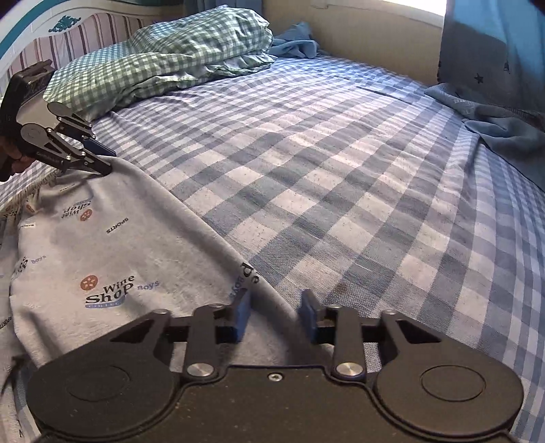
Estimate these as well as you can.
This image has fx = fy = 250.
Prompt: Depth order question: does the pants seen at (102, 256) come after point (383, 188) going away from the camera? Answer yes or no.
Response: no

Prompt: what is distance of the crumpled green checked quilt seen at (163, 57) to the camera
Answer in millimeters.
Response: Its depth is about 431 mm.

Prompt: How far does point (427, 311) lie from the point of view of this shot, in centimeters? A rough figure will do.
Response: Roughly 16 cm from the viewpoint.

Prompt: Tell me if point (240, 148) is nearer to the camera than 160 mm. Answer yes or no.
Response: no

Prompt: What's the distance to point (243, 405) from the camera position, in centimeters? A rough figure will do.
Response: Roughly 5 cm from the viewpoint.

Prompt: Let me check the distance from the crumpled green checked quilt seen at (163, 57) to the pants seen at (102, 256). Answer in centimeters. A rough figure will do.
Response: Close to 51 cm.

